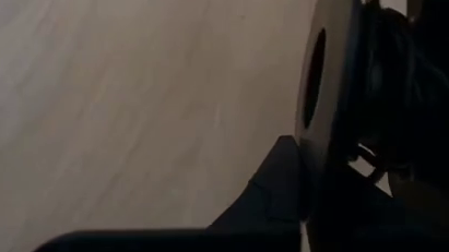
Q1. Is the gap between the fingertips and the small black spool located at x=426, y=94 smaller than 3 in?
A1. Yes

